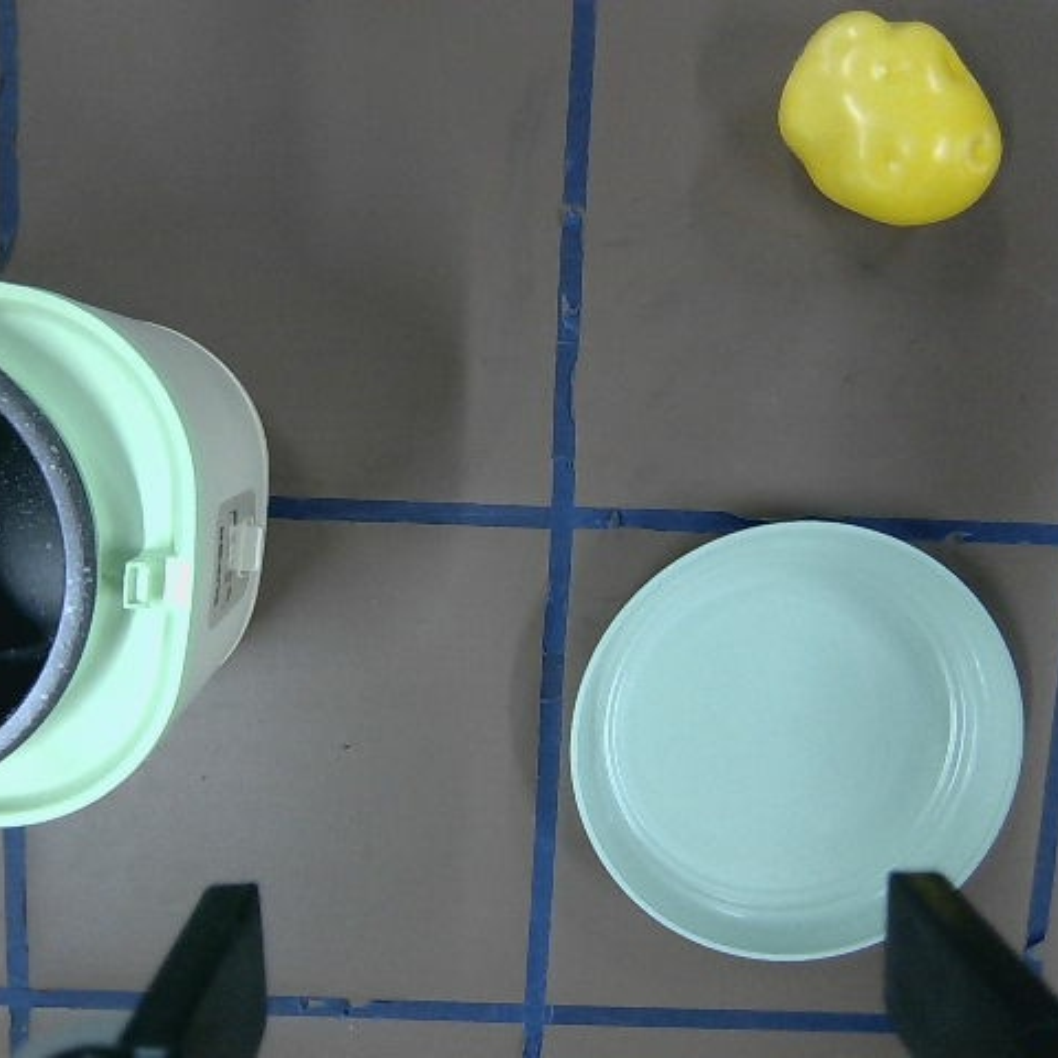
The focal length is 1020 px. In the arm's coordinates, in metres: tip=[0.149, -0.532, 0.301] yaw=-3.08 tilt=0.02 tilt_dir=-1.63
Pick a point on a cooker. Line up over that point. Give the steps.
Cooker: at (135, 660)
Where the gripper would land: (519, 609)
Gap right in the picture ≈ -0.115 m
Gap up in the picture ≈ 0.013 m, after correcting for the viewing angle (in raw pixels, the point is below the landing spot)
Picture right, in the arm's axes = (cos(yaw), sin(yaw)) = (cos(-3.08), sin(-3.08)) = (-0.998, -0.062)
Picture up, in the arm's axes = (-sin(yaw), cos(yaw)) = (0.062, -0.998)
Move = gap right × picture right + gap up × picture up = -0.115 × (-0.998, -0.062) + 0.013 × (0.062, -0.998) = (0.116, -0.006) m
New position = tip + move = (0.149, -0.532) + (0.116, -0.006) = (0.265, -0.538) m
Distance to move = √(0.116² + (-0.006)²) = 0.116 m
Already lined up (within 0.02 m)? 0.116 ≥ 0.02, so no
